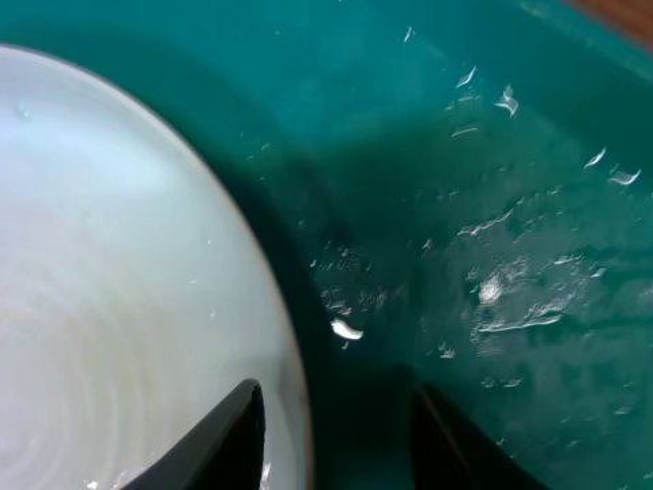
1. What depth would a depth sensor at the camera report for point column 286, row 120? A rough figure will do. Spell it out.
eleven centimetres
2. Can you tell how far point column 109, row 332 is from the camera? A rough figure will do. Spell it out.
eleven centimetres
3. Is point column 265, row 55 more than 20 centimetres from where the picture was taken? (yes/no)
no
